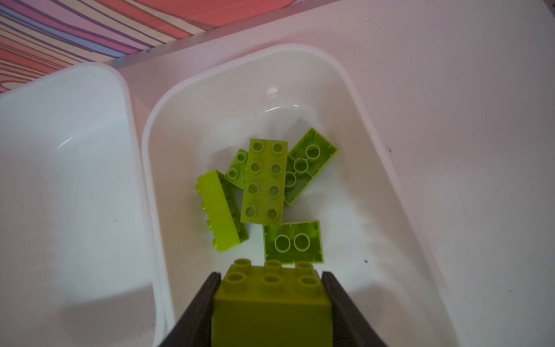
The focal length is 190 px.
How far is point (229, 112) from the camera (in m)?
0.196
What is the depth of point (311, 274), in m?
0.082
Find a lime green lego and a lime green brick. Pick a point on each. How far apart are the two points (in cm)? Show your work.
Lime green lego: pixel (214, 190), depth ≈ 16.7 cm
Lime green brick: pixel (264, 176), depth ≈ 15.2 cm
Difference across the image ≈ 4.4 cm
Depth difference = 16.7 − 15.2 = 1.5 cm
Straight-line distance = √(difference across the image² + depth difference²) = √(4.4² + 1.5²) = 4.6 cm
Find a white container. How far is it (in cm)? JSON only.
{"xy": [282, 90], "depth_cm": 18.8}
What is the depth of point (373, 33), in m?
0.221
